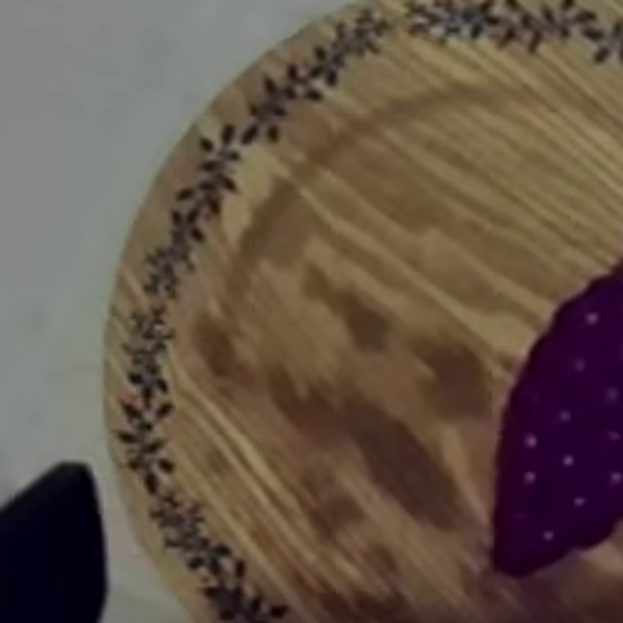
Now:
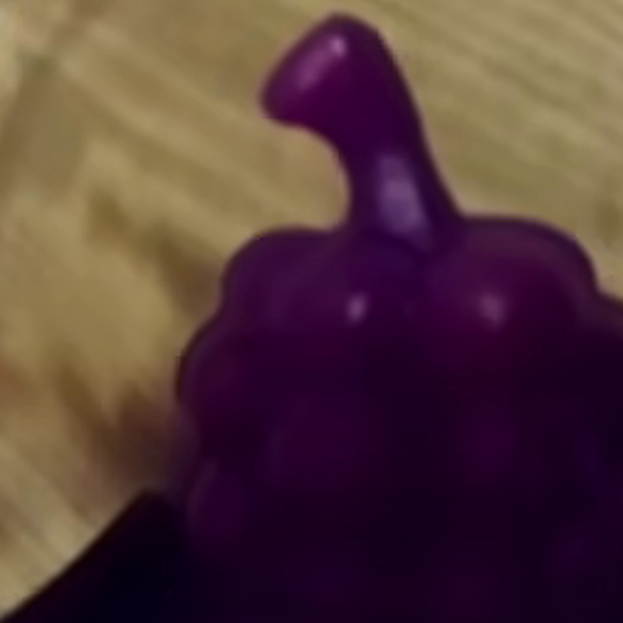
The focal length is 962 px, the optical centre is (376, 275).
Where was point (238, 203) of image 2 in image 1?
[396, 281]
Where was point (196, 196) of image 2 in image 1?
[374, 273]
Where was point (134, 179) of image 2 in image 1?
[339, 259]
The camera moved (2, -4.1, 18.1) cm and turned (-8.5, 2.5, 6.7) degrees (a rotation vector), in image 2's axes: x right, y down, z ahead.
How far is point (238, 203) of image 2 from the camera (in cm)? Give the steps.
Match in image 1: (396, 281)
Lens distortion: small
With the camera's turn undone = (396, 281) rotated by (8.5, -2.5, -6.7) degrees = (346, 138)
Parallax in x = 346 - 238 = 108 px
Pixels from centre = 346 - 376 = -30 px
Depth = (focal length * move right - pixels from centre * move ahead) / parallax = (962 * 2 - (-30) * 18.1) / 108 = (1924 - (-543)) / 108 = 2467 / 108 = 22.8 cm
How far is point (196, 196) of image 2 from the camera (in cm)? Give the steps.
Match in image 1: (374, 273)
Lens distortion: small
With the camera's turn undone = (374, 273) rotated by (8.5, -2.5, -6.7) degrees = (323, 132)
Parallax in x = 323 - 196 = 127 px
Pixels from centre = 323 - 376 = -53 px
Depth = (focal length * move right - pixels from centre * move ahead) / parallax = (962 * 2 - (-53) * 18.1) / 127 = (1924 - (-959.3)) / 127 = 2883.3 / 127 = 22.7 cm
